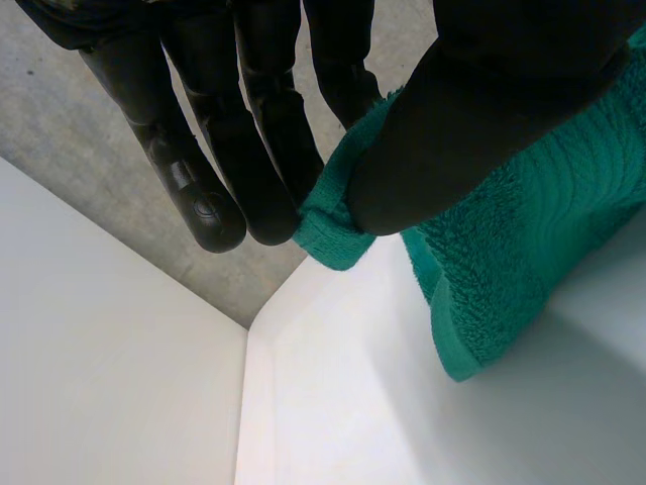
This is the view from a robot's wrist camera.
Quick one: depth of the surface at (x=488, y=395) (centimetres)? 21.0 centimetres
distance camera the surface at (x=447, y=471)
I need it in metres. 0.201 metres
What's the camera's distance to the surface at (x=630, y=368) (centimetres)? 16.4 centimetres
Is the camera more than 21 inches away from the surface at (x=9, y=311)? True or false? false
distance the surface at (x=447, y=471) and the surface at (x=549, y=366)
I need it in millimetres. 74 millimetres
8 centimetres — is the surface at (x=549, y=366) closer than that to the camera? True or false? false
